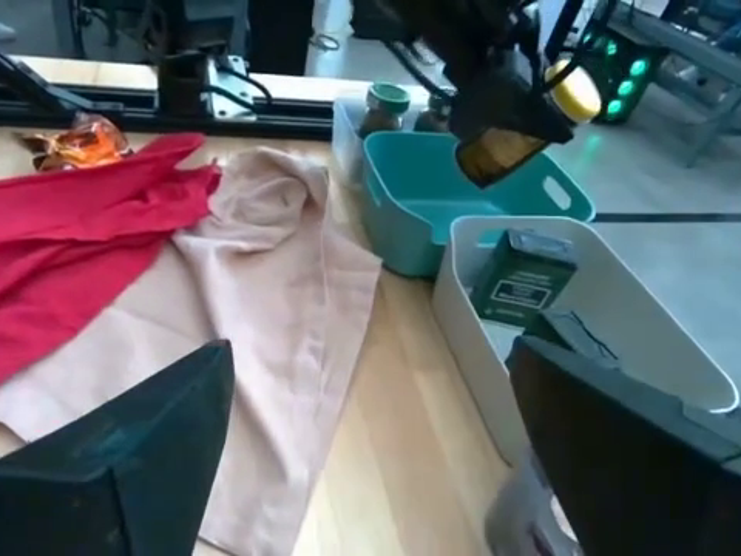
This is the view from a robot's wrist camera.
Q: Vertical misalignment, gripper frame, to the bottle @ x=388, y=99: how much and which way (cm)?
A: up: 4.6 centimeters
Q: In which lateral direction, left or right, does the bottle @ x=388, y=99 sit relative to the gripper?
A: right
